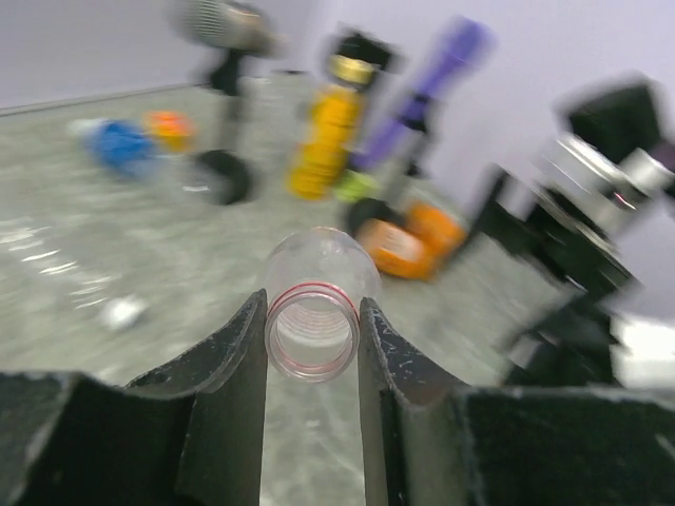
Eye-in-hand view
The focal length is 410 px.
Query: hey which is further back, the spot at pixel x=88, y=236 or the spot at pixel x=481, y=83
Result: That would be the spot at pixel x=481, y=83.
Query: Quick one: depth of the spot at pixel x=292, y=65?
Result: Roughly 93.1 cm.
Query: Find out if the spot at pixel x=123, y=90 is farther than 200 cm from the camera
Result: no
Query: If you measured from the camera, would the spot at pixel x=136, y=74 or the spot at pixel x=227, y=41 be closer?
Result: Should be the spot at pixel x=227, y=41.
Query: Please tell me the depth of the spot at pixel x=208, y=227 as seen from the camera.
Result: It's 55.7 cm away.
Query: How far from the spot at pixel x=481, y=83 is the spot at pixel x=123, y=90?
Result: It's about 61.0 cm.
